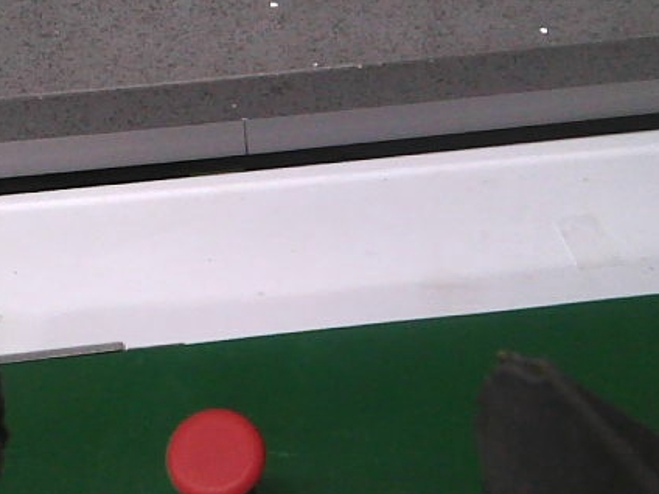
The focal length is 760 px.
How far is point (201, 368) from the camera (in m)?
0.402
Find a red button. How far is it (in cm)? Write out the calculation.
Location: (215, 457)
Opposite edges: (167, 456), (264, 456)
Apparent size = 264 - 167 = 97 px
Real size: about 4.0 cm
Distance from the camera = focal length * real size / apparent size = 760 * 4.0 / 97 = 31.3 cm
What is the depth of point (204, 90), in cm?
51.8
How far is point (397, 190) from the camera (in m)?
0.562
